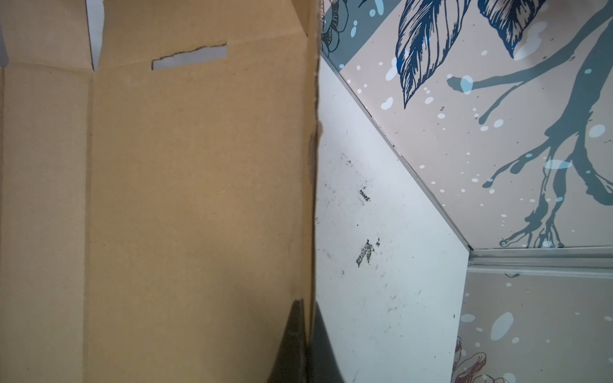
The surface at (165,63) lies at roughly 14.2 cm from the camera.
Seen from the camera, of the surface at (92,310) and the surface at (529,200) the further one is the surface at (529,200).
The surface at (151,113) has a depth from the camera of 14.3 cm.
The surface at (548,160) lies at roughly 37.2 cm from the camera.
From the viewpoint of this photo, the surface at (322,323) is 7.9 cm away.
The actual distance between the surface at (165,63) and the surface at (548,160) is close to 56.3 cm.
The distance separating the surface at (529,200) and the surface at (151,113) is roughly 62.1 cm.
